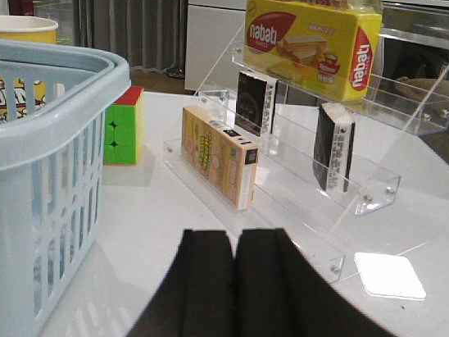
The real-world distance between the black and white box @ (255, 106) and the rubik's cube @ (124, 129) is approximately 18.2 cm.
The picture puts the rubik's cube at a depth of 54.9 cm.
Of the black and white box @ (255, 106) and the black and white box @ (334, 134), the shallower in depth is the black and white box @ (334, 134).
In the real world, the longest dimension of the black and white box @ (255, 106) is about 7.5 cm.
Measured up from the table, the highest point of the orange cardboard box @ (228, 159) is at 8.9 cm.
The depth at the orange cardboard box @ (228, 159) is 47.7 cm.
